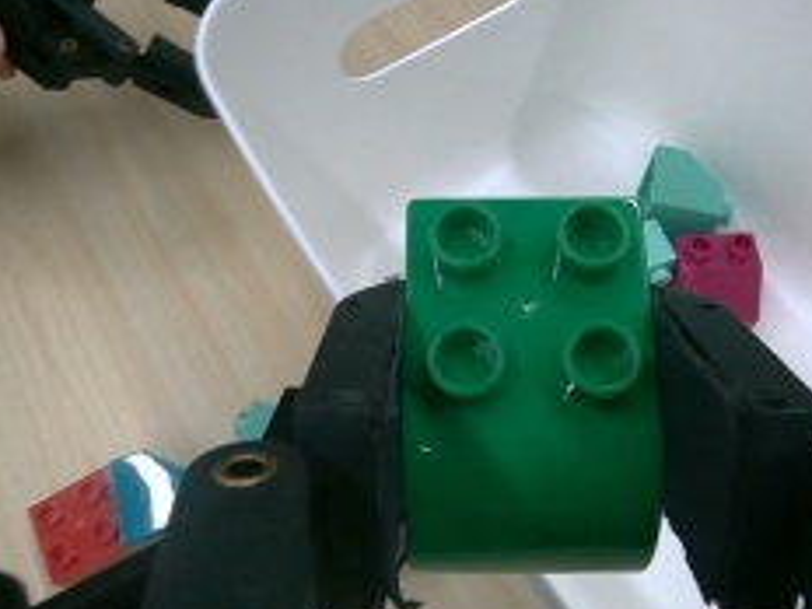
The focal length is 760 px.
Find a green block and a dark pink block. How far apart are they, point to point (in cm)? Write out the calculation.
Green block: at (526, 383), depth ≈ 9.3 cm
Dark pink block: at (719, 274), depth ≈ 28.7 cm
Gap across the image ≈ 9.2 cm
Depth gap = 28.7 − 9.3 = 19.4 cm
Straight-line distance = √(gap across the image² + depth gap²) = √(9.2² + 19.4²) = 21.5 cm
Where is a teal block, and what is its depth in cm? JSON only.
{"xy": [684, 190], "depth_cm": 30.3}
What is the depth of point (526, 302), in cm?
9.8
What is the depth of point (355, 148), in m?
0.29
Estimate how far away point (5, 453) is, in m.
0.31
